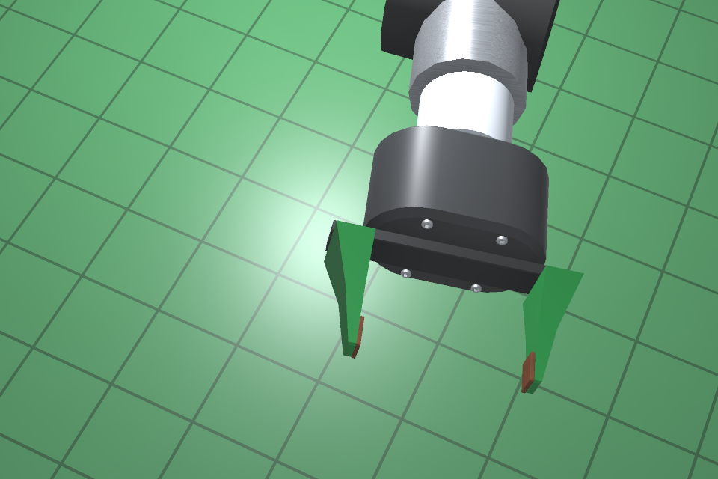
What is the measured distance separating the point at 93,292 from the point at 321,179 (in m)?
0.152

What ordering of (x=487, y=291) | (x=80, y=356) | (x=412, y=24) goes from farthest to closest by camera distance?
(x=80, y=356), (x=412, y=24), (x=487, y=291)

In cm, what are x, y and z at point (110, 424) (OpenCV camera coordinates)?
(-13.3, 9.9, 61.1)

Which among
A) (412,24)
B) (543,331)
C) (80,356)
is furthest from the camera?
(80,356)

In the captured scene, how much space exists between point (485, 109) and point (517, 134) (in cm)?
18.2

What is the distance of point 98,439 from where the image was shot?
0.606 metres

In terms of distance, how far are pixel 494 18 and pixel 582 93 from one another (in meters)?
0.187

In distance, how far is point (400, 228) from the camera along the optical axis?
50.6 centimetres

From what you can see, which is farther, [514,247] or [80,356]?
[80,356]

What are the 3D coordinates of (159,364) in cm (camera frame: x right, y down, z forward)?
(-11.0, 6.9, 62.9)

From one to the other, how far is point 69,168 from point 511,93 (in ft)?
0.932

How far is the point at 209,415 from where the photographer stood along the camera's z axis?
615mm

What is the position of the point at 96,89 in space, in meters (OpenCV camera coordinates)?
(-0.167, -0.095, 0.725)

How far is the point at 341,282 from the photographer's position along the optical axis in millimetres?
495

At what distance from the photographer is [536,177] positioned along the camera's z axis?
52.4 centimetres

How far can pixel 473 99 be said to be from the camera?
1.777 feet

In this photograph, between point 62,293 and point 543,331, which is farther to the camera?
point 62,293

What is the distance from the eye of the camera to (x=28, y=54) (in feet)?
2.421

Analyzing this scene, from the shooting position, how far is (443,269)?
517mm

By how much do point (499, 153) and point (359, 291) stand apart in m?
0.095

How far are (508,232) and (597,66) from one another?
28.5cm

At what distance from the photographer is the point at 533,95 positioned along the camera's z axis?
734 mm
